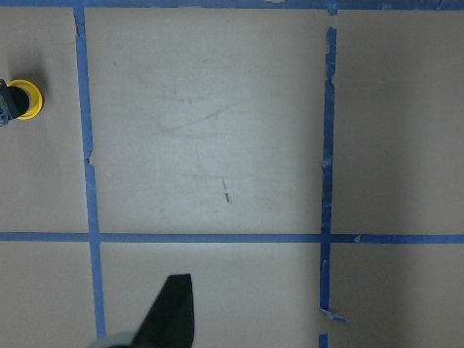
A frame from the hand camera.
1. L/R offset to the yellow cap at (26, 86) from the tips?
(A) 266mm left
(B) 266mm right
A
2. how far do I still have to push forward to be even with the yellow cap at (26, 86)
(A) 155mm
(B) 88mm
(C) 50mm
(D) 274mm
D
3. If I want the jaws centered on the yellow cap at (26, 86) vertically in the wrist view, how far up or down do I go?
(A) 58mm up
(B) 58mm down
A
